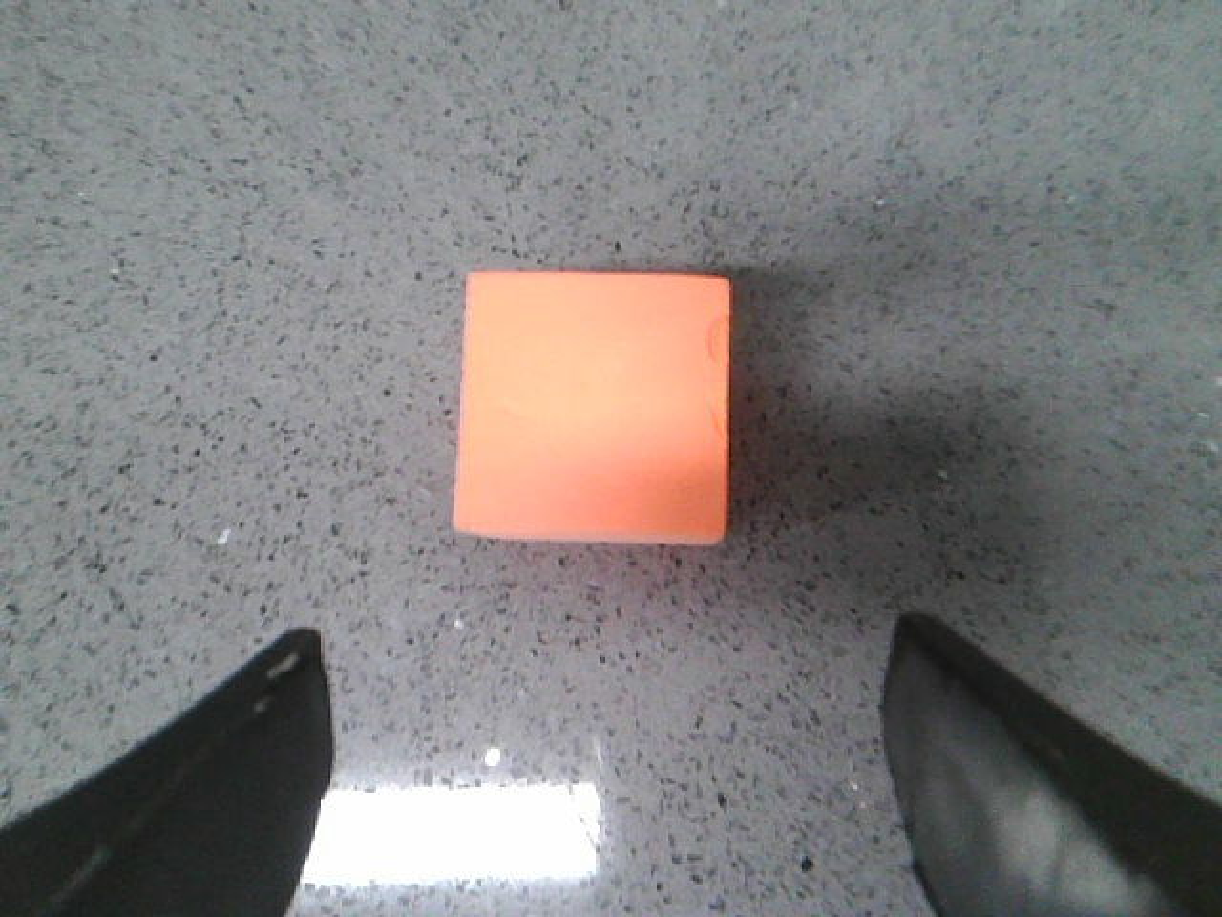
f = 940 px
the square width (real): 6.0 cm
the square depth (from camera): 21.1 cm
